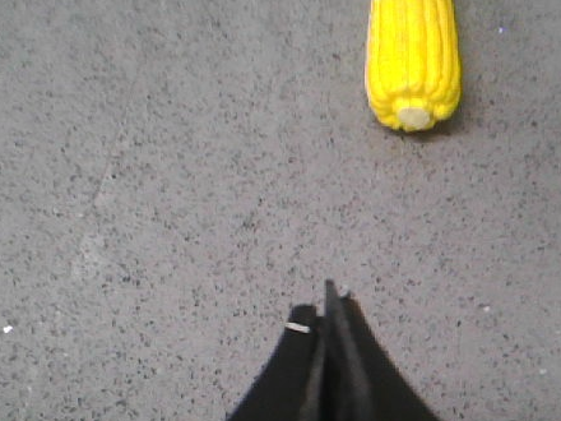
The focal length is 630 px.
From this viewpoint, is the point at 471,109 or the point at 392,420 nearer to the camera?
the point at 392,420

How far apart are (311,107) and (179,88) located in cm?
8.3

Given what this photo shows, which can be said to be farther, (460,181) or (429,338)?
(460,181)

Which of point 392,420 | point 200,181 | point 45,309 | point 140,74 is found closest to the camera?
point 392,420

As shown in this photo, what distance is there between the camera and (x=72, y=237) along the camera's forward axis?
0.327 m

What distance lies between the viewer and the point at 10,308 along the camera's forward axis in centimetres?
30.8

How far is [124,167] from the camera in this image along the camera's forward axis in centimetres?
35.1

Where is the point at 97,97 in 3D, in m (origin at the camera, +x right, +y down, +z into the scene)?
(-0.110, -0.068, 0.384)

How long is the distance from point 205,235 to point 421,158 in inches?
4.81

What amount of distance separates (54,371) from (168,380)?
0.169ft

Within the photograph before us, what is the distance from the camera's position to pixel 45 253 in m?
0.324

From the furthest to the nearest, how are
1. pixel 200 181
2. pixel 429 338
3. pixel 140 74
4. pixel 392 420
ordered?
pixel 140 74 → pixel 200 181 → pixel 429 338 → pixel 392 420

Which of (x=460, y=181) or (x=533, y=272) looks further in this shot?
(x=460, y=181)

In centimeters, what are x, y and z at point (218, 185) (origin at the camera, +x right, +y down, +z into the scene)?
(-3.3, -1.3, 33.8)

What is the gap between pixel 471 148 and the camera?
337 mm

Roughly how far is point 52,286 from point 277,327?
111 millimetres

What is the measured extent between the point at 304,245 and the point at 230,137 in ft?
0.277

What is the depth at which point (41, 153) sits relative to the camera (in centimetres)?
36.1

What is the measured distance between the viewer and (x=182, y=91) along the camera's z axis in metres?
0.382

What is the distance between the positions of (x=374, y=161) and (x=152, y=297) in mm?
135

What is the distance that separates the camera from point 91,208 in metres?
0.337

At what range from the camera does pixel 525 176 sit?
0.324 metres

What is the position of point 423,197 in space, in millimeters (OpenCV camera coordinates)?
(74, -7, 322)
